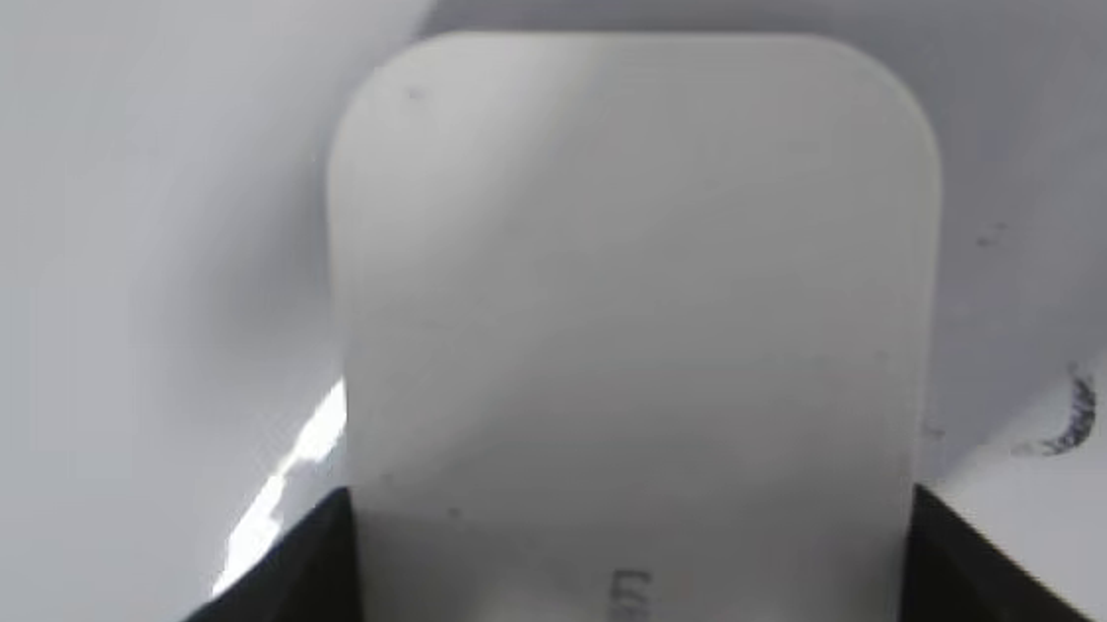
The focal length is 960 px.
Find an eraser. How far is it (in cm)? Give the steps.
Location: (631, 264)
Opposite edges: (347, 443), (916, 443)
Apparent size = 916 − 347 = 569 px
Actual size ≈ 6.0 cm
Distance = focal length × actual size ÷ apparent size = 960 × 6.0 ÷ 569 = 10.1 cm
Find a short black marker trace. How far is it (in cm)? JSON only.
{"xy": [1082, 418], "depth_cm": 14.3}
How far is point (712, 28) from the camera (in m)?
0.125
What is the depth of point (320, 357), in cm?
14.3
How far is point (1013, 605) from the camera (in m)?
0.088
